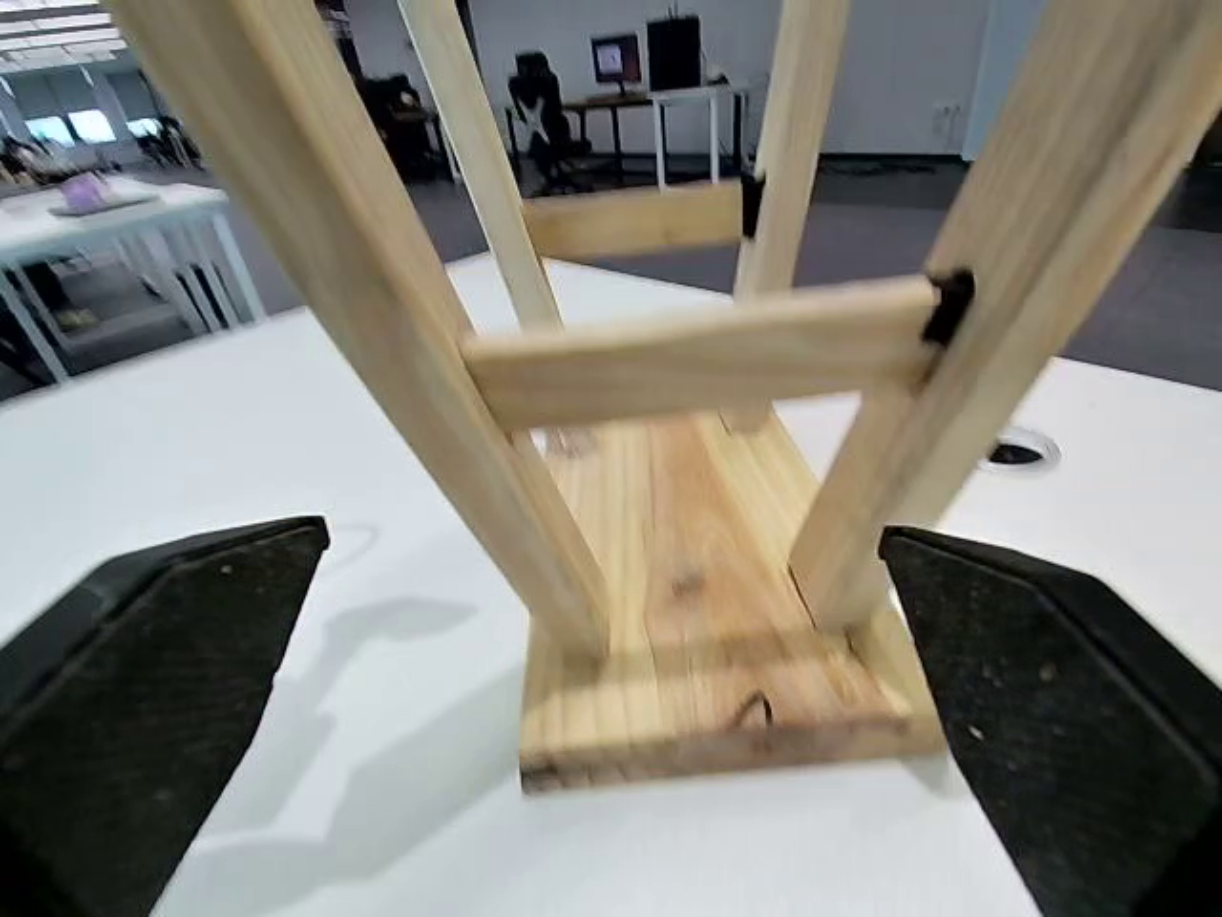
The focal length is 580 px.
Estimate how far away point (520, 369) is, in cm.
12.6
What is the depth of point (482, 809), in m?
0.18
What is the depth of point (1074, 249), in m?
0.10
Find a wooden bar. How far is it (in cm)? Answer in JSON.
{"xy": [850, 335], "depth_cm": 12.2}
